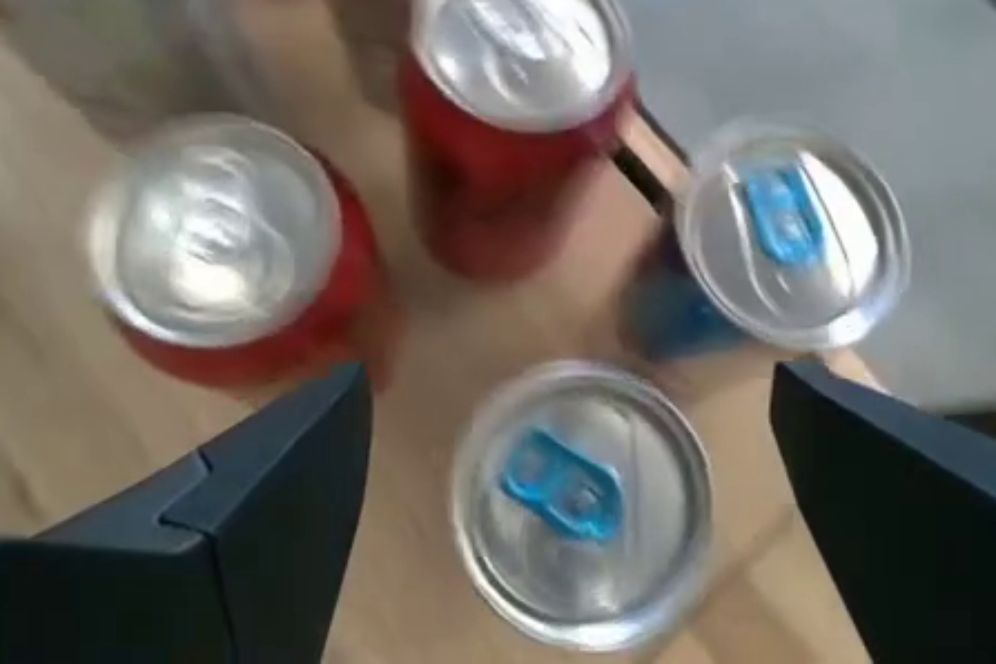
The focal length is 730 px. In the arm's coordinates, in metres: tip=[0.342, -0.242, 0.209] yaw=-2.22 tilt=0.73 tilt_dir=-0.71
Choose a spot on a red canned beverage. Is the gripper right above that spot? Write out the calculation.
Red canned beverage: pixel (237, 266)
Going straight down, the gripper lands at: (560, 429)
Gap right in the picture ≈ -0.071 m
Gap up in the picture ≈ 0.035 m
Picture right, in the arm's axes = (cos(yaw), sin(yaw)) = (cos(-2.22), sin(-2.22)) = (-0.605, -0.797)
Picture up, in the arm's axes = (-sin(yaw), cos(yaw)) = (0.797, -0.605)
Move = gap right * picture right + gap up * picture up = -0.071 * (-0.605, -0.797) + 0.035 * (0.797, -0.605) = (0.071, 0.035) m
Target = tip + move = (0.342, -0.242) + (0.071, 0.035) = (0.413, -0.207) m
Length of the move = sqrt(0.071^2 + 0.035^2) = 0.079 m
Lined up (within 0.02 m)? 0.079 >= 0.02, so no
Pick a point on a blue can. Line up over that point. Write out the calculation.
Blue can: pixel (772, 264)
Going straight down, the gripper lands at: (560, 429)
Gap right in the picture ≈ 0.045 m
Gap up in the picture ≈ 0.034 m
Picture right, in the arm's axes = (cos(yaw), sin(yaw)) = (cos(-2.22), sin(-2.22)) = (-0.605, -0.797)
Picture up, in the arm's axes = (-sin(yaw), cos(yaw)) = (0.797, -0.605)
Move = gap right * picture right + gap up * picture up = 0.045 * (-0.605, -0.797) + 0.034 * (0.797, -0.605) = (0.000, -0.056) m
Target = tip + move = (0.342, -0.242) + (0.000, -0.056) = (0.342, -0.298) m
Length of the move = sqrt(0.000^2 + (-0.056)^2) = 0.056 m
Lined up already (within 0.02 m)? 0.056 >= 0.02, so no
